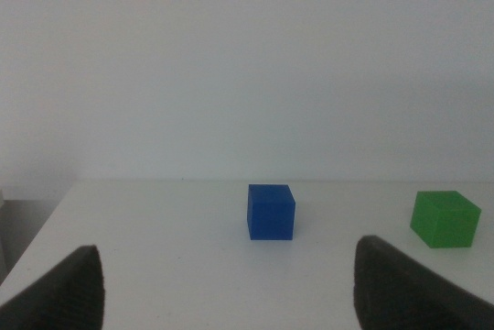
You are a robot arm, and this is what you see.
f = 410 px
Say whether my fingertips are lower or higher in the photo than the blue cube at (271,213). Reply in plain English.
The fingertips are lower in the photo.
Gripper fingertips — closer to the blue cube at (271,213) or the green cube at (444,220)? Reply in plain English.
If you compare the blue cube at (271,213) and the green cube at (444,220), the one nearest the gripper jaws is the blue cube.
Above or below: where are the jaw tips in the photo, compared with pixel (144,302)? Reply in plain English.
The jaw tips appear above pixel (144,302) in the photo.
